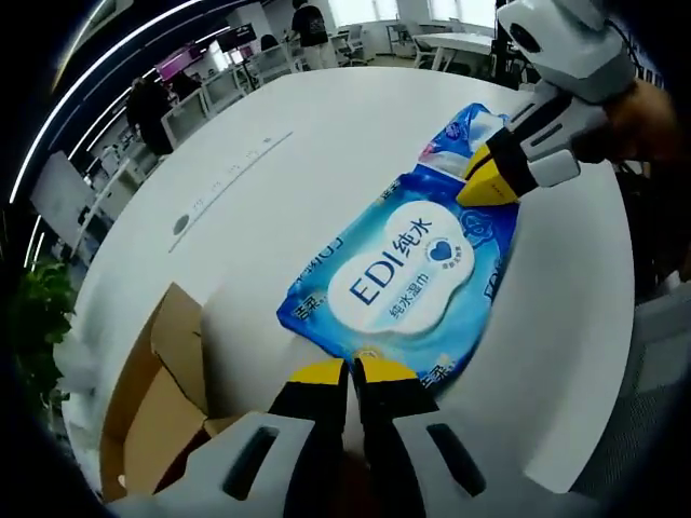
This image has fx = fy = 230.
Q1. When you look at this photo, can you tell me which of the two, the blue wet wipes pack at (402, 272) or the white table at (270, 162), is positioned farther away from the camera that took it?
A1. white table

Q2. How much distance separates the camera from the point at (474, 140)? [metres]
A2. 0.164

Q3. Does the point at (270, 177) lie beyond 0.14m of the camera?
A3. yes

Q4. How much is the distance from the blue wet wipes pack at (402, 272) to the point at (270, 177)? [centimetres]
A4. 23.7

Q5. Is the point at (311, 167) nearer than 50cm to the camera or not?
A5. yes

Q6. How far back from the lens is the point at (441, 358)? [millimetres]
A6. 114

